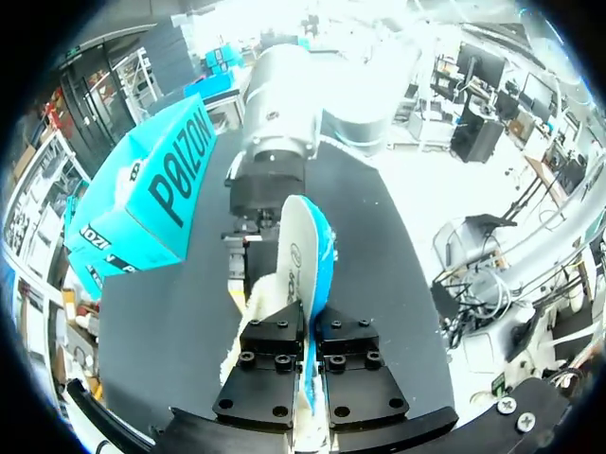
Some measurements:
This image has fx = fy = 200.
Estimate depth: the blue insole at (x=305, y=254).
~106 mm
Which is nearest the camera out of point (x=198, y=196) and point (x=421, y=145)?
Point (x=198, y=196)
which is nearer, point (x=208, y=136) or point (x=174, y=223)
Point (x=174, y=223)
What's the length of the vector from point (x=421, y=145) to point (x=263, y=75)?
~1826 mm
